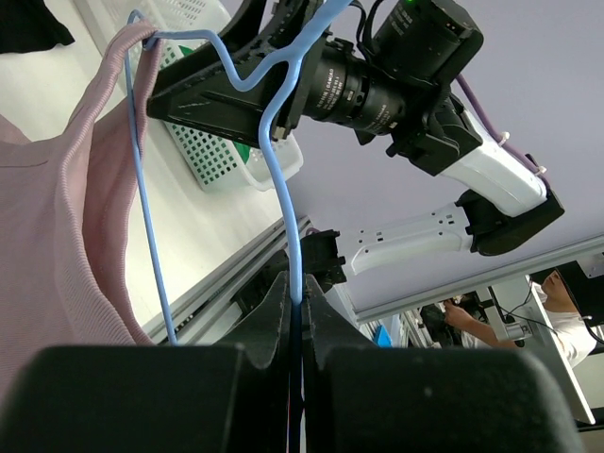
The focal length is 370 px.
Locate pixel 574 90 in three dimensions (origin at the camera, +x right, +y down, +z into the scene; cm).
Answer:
(51.9, -26.8, 69.7)

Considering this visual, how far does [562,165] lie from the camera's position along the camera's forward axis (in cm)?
74.2

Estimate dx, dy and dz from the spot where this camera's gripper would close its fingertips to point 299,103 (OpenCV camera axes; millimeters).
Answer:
(-1, -109, 112)

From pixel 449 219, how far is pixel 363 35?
0.326 meters

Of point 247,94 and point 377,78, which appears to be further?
point 377,78

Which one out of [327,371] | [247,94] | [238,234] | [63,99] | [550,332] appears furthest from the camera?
[550,332]

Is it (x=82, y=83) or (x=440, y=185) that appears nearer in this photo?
(x=82, y=83)

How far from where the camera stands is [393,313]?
0.922 metres

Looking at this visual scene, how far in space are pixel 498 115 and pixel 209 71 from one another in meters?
0.699

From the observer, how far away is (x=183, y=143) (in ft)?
1.846

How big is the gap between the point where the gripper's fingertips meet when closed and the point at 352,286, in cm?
81.3

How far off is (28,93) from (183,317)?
0.988 feet

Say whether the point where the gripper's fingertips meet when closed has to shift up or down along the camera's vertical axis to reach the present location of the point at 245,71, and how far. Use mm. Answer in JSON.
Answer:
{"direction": "up", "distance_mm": 121}

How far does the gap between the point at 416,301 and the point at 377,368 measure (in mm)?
910

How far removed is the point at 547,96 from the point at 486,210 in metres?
0.377

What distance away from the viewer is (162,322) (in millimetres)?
429

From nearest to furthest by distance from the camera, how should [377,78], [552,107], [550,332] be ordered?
[377,78], [552,107], [550,332]

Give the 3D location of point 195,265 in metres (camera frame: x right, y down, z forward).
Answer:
(-0.150, 0.050, 0.514)

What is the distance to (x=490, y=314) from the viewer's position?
958mm

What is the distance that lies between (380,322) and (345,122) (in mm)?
890

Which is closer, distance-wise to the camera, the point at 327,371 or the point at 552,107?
the point at 327,371

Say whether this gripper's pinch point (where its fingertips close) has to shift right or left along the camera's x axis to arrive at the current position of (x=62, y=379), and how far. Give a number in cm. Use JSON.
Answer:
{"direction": "left", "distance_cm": 1.9}

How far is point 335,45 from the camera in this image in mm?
276

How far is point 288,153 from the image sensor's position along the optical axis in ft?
2.433

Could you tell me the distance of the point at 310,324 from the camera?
0.089m

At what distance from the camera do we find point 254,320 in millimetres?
91

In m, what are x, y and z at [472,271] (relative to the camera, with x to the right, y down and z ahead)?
(0.386, 0.095, 0.837)
